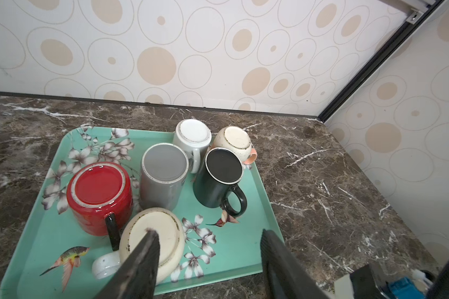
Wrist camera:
Which direction in the camera image, right or left, would you advise sending the gripper so it ends up nearer the cream mug at (167, 228)? Answer: left
If the two objects switched spots, which would shift left in the camera's view, the speckled mug at (234, 143) or the grey mug at (164, 175)? Answer: the speckled mug
Hand placement for shoving the speckled mug at (234, 143) toward the gripper: right or left side of it, from the camera's view? Answer: right
Would moving the red mug at (100, 195) a bit to the left, as the camera sees it, bring it sideways closer to the black mug at (220, 178)? Answer: no
If the photo were cut vertically halfway between the black mug at (220, 178) and the red mug at (100, 195), would the red mug at (100, 195) be on the right or left piece? Answer: left
